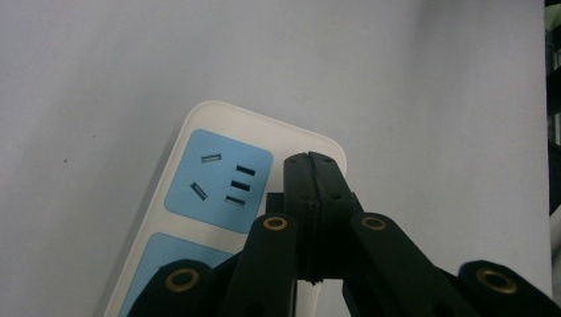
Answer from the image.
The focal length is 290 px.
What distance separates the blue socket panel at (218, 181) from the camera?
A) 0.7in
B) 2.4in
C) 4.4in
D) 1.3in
C
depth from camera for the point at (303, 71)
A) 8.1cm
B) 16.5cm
B
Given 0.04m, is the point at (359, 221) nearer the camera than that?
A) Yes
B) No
B
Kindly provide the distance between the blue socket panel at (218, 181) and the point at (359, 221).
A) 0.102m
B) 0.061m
B
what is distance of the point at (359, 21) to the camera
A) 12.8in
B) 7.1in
B
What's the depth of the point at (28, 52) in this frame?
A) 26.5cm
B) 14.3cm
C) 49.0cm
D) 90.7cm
B
